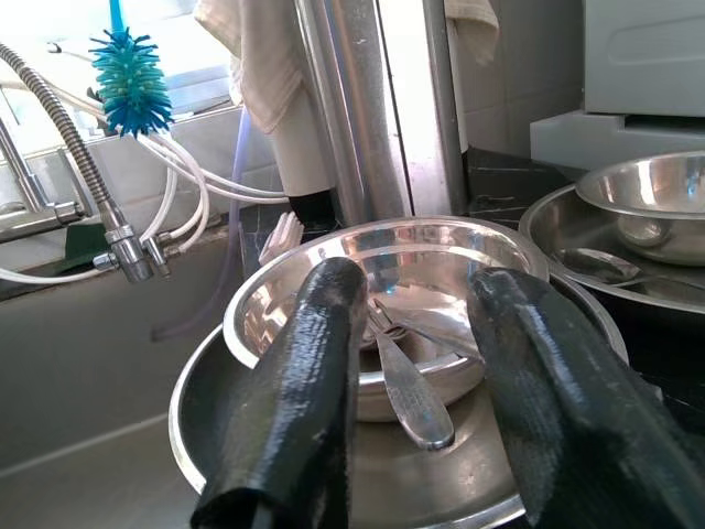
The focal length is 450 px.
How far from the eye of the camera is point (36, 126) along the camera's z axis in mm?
493

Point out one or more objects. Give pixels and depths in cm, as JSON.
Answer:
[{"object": "wide steel plate", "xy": [430, 481], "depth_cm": 14.4}]

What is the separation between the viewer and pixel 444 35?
0.320 metres

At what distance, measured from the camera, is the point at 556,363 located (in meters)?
0.063

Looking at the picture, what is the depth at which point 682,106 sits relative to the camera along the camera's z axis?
39.5cm

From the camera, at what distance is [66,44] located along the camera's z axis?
1.576 feet

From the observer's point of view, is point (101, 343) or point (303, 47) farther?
point (101, 343)

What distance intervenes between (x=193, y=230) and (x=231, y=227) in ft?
0.289

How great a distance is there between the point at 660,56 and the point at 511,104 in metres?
0.238

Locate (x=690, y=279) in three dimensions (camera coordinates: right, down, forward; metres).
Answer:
(0.180, 0.013, 0.235)

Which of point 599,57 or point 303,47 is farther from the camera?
point 599,57

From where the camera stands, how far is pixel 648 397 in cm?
6.1

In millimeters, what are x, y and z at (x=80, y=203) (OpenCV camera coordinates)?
(-312, -60, 503)

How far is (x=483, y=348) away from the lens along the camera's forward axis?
0.088 meters

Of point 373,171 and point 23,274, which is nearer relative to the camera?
point 373,171

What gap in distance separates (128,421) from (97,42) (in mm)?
452

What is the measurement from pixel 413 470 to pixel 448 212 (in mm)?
256

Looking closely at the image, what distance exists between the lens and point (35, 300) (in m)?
0.493
